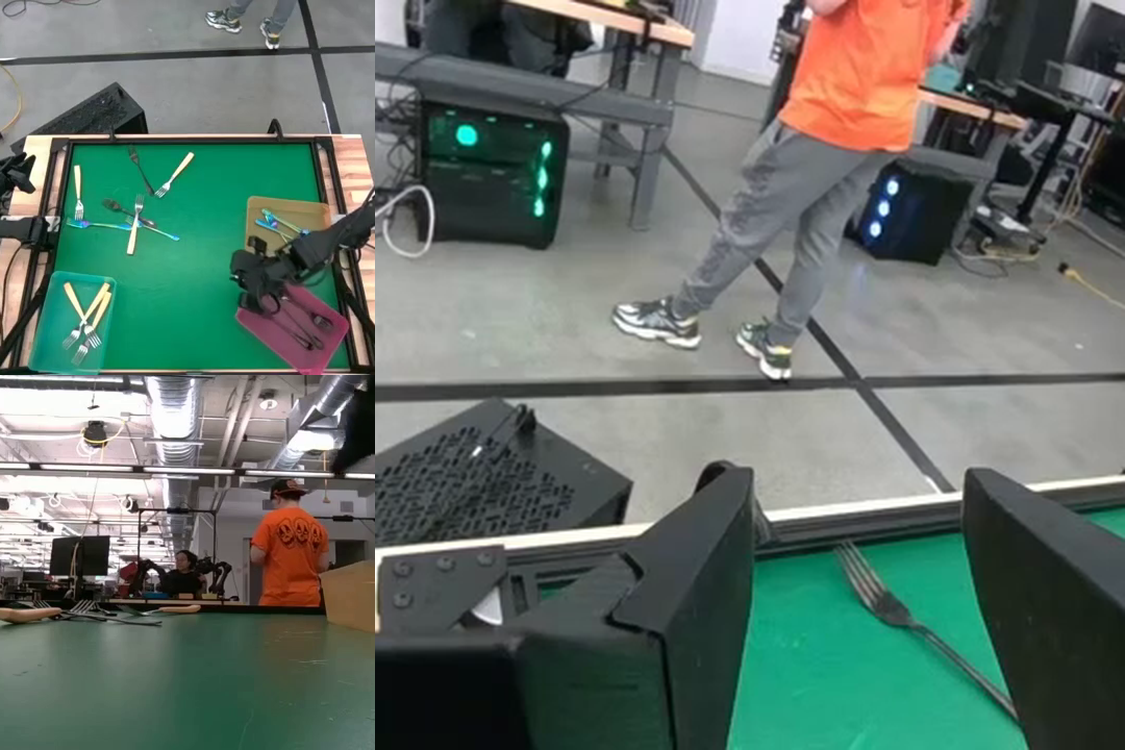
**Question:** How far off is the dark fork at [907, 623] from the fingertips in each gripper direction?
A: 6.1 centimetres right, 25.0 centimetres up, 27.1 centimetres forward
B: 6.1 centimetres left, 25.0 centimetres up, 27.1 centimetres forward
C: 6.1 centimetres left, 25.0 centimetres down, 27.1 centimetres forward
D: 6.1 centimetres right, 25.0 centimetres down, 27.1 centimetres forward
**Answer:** D

